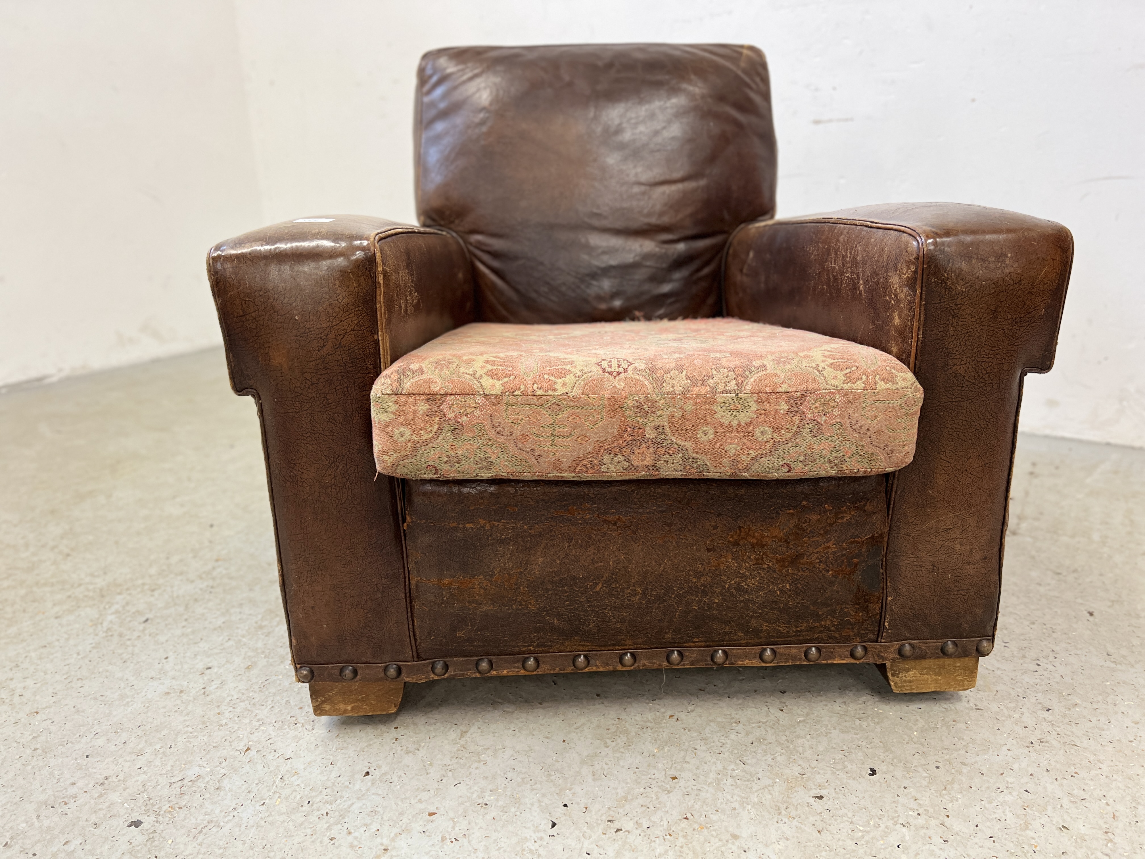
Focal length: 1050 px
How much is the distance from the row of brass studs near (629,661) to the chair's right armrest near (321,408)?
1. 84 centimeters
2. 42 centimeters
2
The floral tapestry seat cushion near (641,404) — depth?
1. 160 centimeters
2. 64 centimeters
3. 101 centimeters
3
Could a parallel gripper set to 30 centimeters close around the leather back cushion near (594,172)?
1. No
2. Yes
1
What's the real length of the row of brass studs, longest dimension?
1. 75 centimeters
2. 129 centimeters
1
